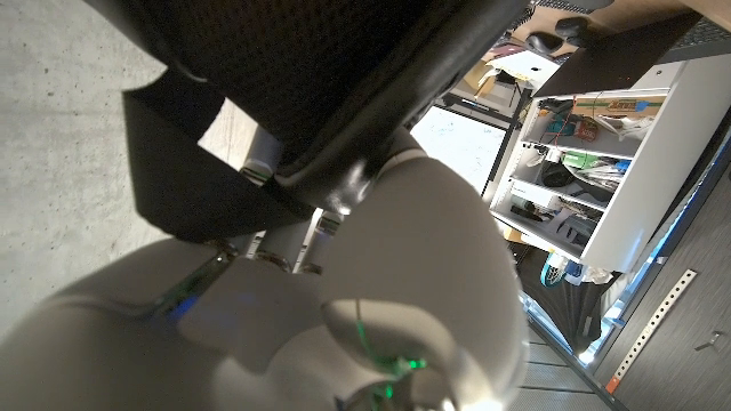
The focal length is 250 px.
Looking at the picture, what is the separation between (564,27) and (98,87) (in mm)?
1225

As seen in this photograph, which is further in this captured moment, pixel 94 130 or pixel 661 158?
pixel 661 158

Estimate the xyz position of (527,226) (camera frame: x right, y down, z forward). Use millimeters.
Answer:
(1450, 122, 2203)

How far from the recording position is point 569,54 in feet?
3.140

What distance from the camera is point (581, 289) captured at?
79.92 inches

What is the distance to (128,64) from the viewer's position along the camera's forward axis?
0.596 metres

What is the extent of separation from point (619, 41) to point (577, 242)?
170.4cm

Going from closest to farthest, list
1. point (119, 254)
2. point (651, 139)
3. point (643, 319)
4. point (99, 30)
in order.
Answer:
point (99, 30), point (119, 254), point (651, 139), point (643, 319)

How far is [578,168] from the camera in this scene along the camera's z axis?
6.156ft

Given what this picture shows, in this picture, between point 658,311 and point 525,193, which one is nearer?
point 658,311

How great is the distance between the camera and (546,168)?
2.248m

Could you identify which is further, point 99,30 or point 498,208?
point 498,208

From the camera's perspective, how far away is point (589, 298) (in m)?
1.968

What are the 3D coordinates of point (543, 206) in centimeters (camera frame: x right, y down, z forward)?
(153.1, -4.2, 212.2)

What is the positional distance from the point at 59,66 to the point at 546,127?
294.3cm

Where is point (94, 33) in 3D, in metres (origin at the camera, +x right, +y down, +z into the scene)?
(-0.515, -0.318, 0.490)

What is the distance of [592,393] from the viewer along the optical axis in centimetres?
183.2

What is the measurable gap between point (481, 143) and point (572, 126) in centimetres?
72.3

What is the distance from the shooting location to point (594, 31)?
78.4 centimetres

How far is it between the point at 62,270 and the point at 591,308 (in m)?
2.860

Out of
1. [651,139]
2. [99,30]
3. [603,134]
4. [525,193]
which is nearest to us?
[99,30]

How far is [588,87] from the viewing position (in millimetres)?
712

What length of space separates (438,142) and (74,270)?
7.070 feet
